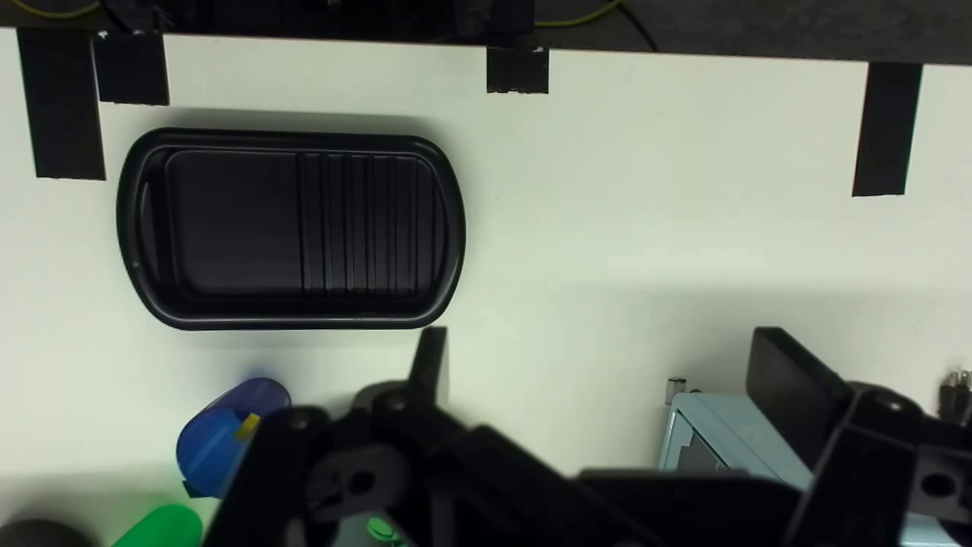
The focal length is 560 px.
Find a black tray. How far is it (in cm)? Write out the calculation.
Location: (291, 230)
Opposite edges: (118, 229), (464, 229)
Size in pixels = 464 - 118 = 346 px
Actual size ≈ 26.4 cm
Distance = focal length × actual size / size in pixels = 560 × 26.4 / 346 = 42.7 cm
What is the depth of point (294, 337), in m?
0.479
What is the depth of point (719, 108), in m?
0.475
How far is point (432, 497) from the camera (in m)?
0.097
